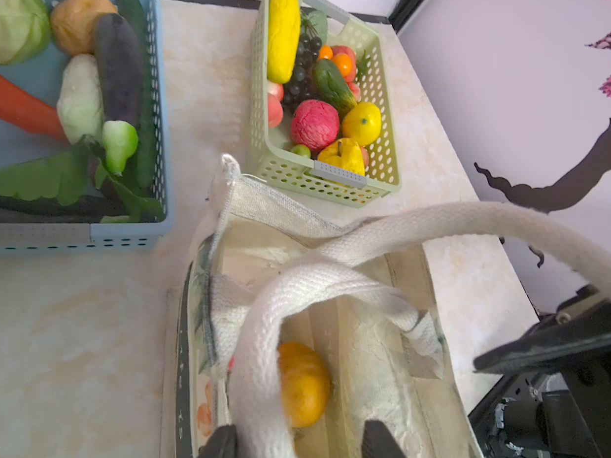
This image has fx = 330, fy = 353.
The image puts the green basket at a depth of 42.4 centimetres.
The width across the yellow fruit at x=362, y=120 works out to 5.0 centimetres.
The yellow fruit at x=362, y=120 is at a depth of 44.4 centimetres.
